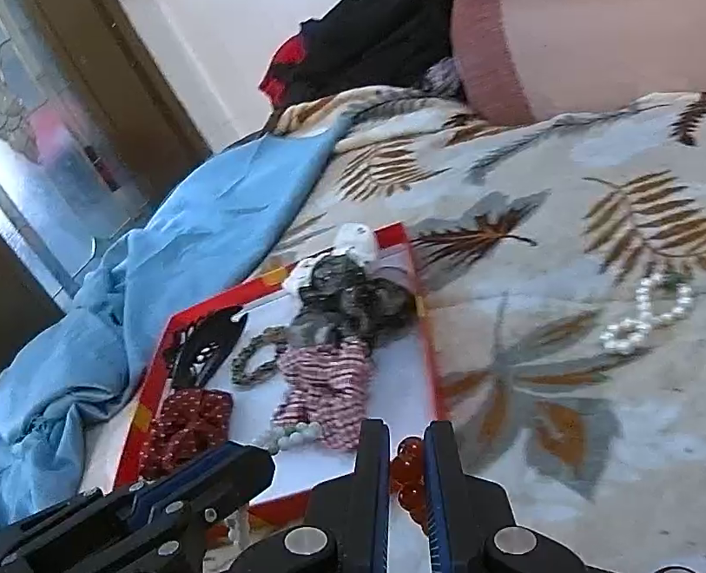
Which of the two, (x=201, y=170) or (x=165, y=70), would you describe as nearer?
(x=201, y=170)

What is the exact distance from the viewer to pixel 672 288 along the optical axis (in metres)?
0.31

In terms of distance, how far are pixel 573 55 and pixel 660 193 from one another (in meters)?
0.27

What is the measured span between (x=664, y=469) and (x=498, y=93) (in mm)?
557

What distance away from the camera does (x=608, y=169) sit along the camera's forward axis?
1.462 feet

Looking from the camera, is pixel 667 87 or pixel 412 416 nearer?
pixel 412 416

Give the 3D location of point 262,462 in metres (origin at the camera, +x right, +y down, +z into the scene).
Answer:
(-0.036, 0.069, 0.200)

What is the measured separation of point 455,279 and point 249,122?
3.656ft

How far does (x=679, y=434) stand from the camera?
0.777 feet

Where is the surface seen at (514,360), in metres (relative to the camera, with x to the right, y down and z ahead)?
(0.104, 0.048, 0.332)

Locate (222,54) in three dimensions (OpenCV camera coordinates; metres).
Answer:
(-0.344, -0.596, 1.257)

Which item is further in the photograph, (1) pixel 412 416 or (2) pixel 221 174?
(2) pixel 221 174

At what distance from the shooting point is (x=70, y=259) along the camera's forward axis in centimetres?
112.9

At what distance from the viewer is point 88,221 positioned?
116.1 cm

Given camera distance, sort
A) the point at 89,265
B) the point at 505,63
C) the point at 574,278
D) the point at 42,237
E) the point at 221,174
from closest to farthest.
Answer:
the point at 574,278
the point at 505,63
the point at 221,174
the point at 42,237
the point at 89,265

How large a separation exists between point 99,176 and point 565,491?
4.065ft

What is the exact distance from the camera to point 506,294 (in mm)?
377

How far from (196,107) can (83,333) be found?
0.94 metres

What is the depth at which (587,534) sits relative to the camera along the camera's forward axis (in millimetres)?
222

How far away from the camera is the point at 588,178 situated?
1.475 feet

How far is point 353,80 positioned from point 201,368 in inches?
21.32

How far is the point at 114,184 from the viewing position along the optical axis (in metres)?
1.21

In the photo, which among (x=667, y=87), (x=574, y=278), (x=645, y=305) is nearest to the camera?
(x=645, y=305)
